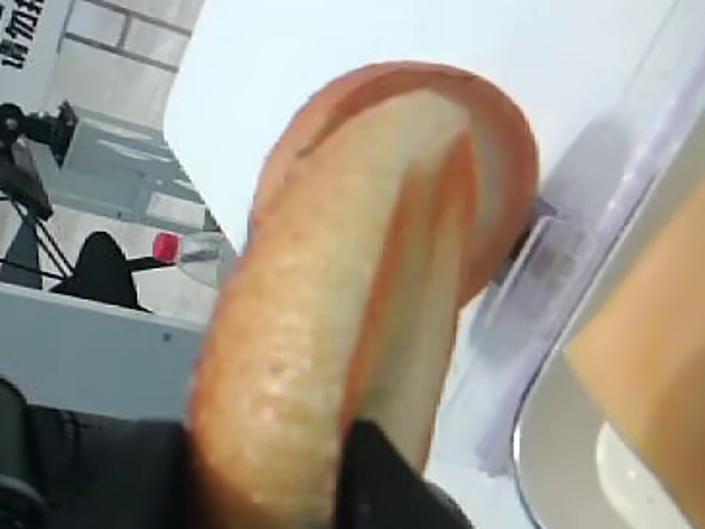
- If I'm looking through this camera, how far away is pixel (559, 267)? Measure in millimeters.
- Around 314 mm.
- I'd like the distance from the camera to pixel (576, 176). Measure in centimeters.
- It's roughly 32.6 cm from the lens.
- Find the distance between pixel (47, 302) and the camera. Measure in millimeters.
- About 870 mm.
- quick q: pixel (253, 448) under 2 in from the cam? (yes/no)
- no
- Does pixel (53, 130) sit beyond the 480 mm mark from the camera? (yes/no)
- yes
